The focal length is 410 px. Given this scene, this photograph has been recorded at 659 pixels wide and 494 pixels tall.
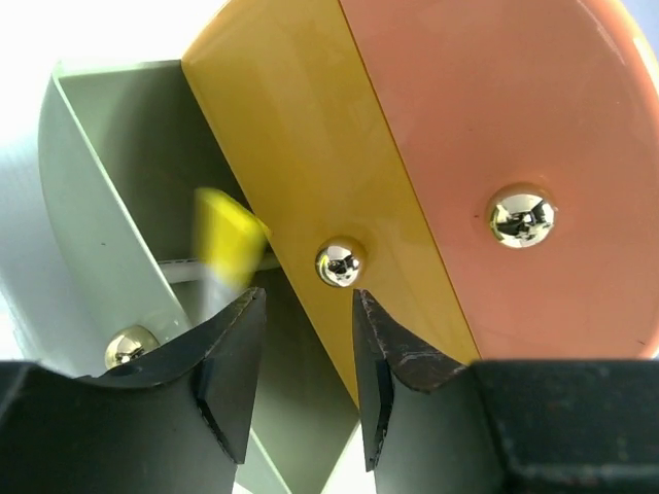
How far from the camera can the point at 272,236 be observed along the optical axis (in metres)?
0.197

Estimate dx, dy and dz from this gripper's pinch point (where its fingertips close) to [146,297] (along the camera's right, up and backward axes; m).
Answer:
(-0.066, -0.002, -0.015)

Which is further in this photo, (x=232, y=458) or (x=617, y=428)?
(x=232, y=458)

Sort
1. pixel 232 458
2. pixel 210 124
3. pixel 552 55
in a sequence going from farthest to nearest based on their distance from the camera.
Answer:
pixel 210 124
pixel 552 55
pixel 232 458

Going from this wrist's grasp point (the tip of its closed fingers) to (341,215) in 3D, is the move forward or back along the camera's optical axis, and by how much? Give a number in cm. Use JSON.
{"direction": "forward", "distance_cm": 2.4}

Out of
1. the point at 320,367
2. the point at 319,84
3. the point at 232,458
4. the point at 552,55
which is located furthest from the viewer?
the point at 320,367

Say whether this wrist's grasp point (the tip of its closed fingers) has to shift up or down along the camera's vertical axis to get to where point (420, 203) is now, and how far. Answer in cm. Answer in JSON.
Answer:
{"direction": "up", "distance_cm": 3.5}

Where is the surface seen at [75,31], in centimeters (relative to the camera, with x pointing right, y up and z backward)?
(-15.2, 13.5, -24.6)

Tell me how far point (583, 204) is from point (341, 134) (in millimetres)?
89

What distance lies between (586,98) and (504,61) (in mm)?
27

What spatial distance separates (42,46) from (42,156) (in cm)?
11.7

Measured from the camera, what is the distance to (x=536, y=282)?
5.91 inches

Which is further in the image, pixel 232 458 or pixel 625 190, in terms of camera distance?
pixel 625 190

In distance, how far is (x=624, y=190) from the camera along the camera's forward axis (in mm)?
128

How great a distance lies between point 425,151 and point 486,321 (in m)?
0.074

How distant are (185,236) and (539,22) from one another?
19.8 cm

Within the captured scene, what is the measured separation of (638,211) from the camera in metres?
0.129

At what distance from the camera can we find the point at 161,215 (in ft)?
0.742

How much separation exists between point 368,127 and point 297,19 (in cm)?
4.7

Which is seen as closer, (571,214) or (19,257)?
(571,214)

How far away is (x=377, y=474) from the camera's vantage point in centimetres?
7.6

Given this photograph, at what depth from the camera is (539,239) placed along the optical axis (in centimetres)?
13.4

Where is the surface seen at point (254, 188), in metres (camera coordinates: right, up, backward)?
(-0.031, 0.029, -0.190)

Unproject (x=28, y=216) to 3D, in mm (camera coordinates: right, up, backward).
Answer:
(-151, 18, -205)

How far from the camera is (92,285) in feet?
0.604

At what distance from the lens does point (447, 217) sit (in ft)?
0.504

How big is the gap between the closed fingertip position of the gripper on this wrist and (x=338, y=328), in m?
0.061
